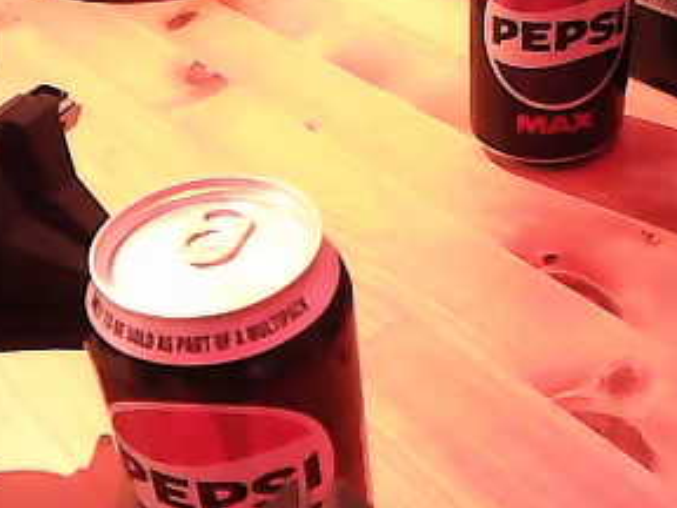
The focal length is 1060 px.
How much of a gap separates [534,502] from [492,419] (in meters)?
0.035

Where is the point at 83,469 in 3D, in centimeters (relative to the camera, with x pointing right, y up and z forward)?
(-8.3, -7.0, 34.3)

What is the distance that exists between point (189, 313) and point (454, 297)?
0.619ft

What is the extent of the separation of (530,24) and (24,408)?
23.6cm

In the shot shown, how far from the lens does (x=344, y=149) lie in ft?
1.590

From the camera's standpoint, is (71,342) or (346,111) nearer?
(71,342)

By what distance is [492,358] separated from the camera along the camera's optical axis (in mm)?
369

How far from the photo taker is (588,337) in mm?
373

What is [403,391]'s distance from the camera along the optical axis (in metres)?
0.359

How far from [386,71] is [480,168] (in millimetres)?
102

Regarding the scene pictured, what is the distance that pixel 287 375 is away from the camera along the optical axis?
0.233 metres

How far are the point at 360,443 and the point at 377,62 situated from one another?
31.2cm

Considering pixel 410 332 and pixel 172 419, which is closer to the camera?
pixel 172 419

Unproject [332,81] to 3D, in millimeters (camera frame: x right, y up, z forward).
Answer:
(-3, 87, 537)

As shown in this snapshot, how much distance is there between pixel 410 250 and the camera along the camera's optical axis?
421mm

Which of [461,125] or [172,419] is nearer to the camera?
[172,419]

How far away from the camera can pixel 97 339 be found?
23.6cm

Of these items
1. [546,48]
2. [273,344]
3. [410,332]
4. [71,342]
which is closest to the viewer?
[273,344]

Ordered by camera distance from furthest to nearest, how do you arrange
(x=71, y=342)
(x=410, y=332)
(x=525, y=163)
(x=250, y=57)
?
(x=250, y=57) > (x=525, y=163) > (x=410, y=332) > (x=71, y=342)

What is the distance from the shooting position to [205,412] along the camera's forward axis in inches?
9.12

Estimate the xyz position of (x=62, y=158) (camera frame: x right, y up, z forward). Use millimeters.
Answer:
(-82, 28, 313)

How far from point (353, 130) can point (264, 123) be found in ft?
0.148

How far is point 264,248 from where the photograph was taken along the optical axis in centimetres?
24.0
